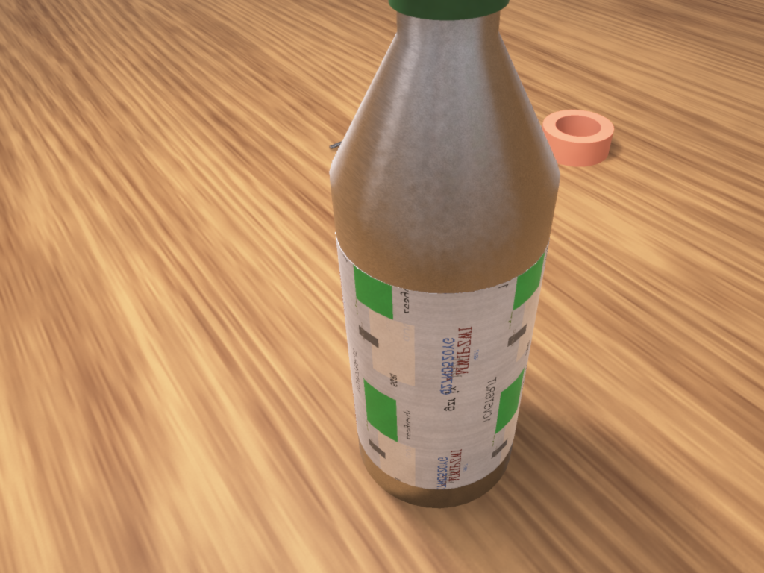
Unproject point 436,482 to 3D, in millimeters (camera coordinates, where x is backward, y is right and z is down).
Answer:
(-243, 21, 76)

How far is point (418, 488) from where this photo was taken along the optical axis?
0.248m

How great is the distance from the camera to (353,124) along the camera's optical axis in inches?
6.97

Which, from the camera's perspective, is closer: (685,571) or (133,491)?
(685,571)

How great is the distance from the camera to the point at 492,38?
6.07 inches

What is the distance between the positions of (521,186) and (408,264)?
3.6 centimetres

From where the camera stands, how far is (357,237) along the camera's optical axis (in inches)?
6.98

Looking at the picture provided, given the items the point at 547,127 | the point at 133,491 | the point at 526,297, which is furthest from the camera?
the point at 547,127

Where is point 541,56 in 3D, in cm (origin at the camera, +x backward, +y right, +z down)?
(-59.0, 15.1, -21.8)

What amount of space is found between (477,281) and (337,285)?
194 millimetres

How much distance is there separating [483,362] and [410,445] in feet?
0.166

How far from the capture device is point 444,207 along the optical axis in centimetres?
16.1

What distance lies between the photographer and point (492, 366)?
0.202 metres

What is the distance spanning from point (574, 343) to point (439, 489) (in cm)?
11.8

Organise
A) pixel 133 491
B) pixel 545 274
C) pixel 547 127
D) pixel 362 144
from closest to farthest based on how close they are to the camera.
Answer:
pixel 362 144 < pixel 133 491 < pixel 545 274 < pixel 547 127

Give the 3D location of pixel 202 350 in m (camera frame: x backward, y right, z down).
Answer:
(-0.327, -0.094, 0.033)

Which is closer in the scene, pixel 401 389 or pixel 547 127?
pixel 401 389

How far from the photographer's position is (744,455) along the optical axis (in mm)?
269

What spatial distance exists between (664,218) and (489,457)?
0.234 metres

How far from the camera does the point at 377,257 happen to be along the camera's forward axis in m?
0.175

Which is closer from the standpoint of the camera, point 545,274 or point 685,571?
point 685,571

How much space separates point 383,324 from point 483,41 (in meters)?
0.086

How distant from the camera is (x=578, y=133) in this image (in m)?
0.470
